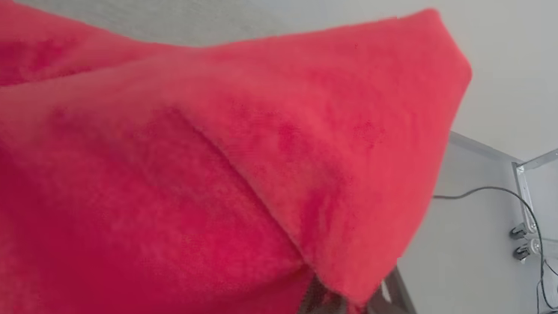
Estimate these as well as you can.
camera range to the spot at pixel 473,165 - 94.0 cm
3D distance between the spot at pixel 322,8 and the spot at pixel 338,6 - 2.4 cm
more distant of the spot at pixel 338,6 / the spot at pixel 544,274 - The spot at pixel 544,274
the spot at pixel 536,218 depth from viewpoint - 94.9 cm
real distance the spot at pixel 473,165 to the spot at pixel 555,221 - 35.8 cm
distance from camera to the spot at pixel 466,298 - 75.2 cm
